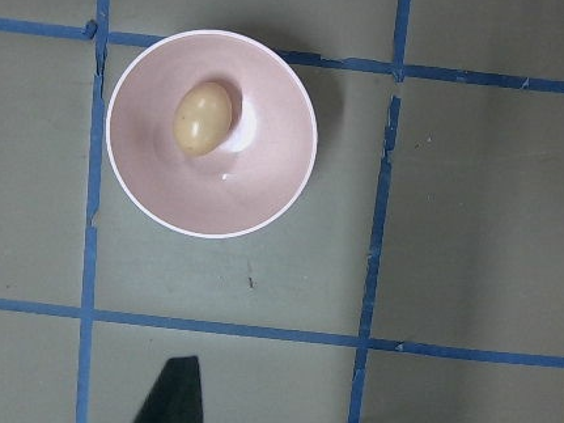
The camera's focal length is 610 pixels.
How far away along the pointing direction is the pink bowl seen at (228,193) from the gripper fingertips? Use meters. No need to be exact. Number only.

0.33

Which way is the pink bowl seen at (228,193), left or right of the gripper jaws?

left

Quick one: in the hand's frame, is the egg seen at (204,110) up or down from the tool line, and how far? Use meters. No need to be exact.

up by 0.06

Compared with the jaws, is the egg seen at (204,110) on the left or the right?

left

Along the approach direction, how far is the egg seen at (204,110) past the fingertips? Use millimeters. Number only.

314

